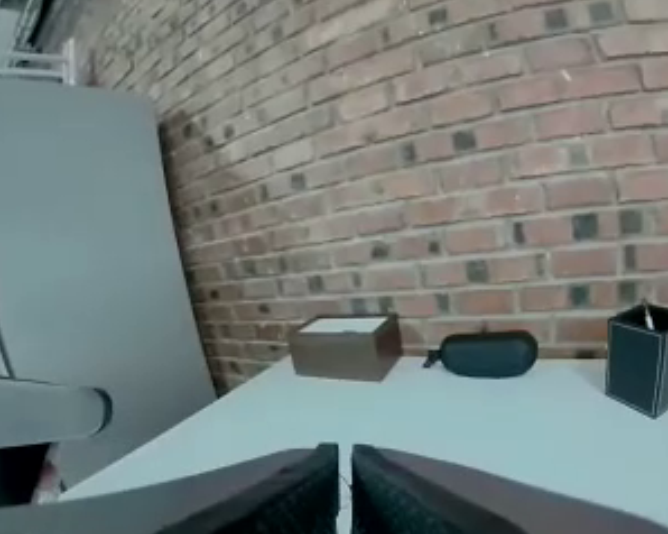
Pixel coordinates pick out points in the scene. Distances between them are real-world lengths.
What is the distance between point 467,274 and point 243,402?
483mm

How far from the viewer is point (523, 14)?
1.480ft

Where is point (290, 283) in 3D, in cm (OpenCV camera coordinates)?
(-10.5, 4.0, 80.7)

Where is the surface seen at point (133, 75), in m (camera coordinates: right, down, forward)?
(-0.682, -0.653, 0.980)

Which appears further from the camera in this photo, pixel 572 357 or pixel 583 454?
pixel 572 357

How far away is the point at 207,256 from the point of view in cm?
94.0

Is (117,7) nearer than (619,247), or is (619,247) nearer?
(619,247)

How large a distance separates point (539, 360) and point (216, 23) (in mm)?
1083

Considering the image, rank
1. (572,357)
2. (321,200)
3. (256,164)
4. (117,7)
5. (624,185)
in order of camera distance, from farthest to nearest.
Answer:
(117,7) → (256,164) → (321,200) → (572,357) → (624,185)

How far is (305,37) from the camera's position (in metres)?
0.66

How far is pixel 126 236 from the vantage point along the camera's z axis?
2.498ft

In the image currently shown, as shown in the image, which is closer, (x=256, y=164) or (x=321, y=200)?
(x=321, y=200)

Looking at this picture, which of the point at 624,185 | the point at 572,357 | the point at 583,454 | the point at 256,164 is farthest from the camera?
the point at 256,164

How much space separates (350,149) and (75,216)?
0.62 metres

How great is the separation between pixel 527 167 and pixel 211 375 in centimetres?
105.0

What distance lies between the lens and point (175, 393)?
2.731 ft

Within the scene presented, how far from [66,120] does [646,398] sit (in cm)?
116.3

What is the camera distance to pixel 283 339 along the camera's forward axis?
0.86 metres

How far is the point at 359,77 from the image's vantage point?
0.62 metres

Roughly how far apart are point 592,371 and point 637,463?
8.76 inches

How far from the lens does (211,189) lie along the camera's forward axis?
88.0 centimetres

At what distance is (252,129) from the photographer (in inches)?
30.44

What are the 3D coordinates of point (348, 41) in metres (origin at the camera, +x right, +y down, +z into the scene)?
(0.027, -0.454, 0.614)
